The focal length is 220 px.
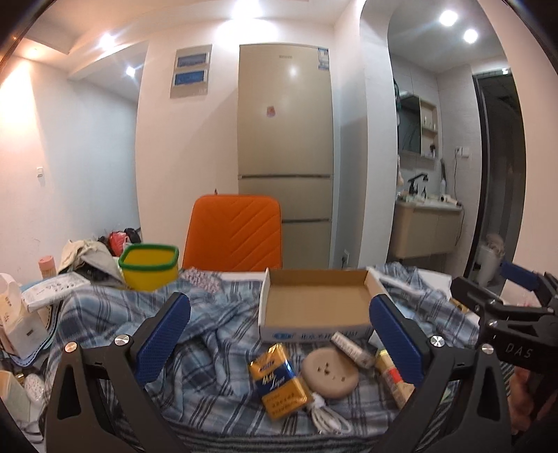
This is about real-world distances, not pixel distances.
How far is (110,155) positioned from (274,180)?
112.41 inches

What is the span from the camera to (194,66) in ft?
4.068

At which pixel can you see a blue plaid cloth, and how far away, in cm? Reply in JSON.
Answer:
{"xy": [216, 335], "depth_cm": 31.3}

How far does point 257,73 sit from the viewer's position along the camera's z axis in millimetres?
915

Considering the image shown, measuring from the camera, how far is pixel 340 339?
10.44 inches

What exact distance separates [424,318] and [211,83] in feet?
6.053

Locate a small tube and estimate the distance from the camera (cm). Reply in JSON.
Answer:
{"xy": [352, 348], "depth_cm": 23.8}

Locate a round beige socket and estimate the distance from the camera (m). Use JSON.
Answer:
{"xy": [330, 375], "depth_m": 0.223}

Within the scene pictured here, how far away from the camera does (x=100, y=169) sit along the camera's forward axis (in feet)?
6.986

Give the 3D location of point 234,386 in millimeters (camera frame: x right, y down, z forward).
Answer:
(-58, 205, 226)

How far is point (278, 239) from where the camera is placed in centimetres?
68.8

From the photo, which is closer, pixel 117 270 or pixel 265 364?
pixel 265 364

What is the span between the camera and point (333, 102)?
57.70 inches

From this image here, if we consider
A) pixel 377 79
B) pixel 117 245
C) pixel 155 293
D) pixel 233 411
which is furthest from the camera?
pixel 117 245

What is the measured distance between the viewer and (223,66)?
127.7 centimetres

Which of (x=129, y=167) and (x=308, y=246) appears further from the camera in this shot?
(x=129, y=167)

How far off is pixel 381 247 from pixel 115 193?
3436 mm

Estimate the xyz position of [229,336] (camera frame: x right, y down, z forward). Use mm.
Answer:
(-80, 172, 318)

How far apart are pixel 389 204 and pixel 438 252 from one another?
75.5 centimetres

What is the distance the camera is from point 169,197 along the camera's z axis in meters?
1.540

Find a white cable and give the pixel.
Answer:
[328,418]
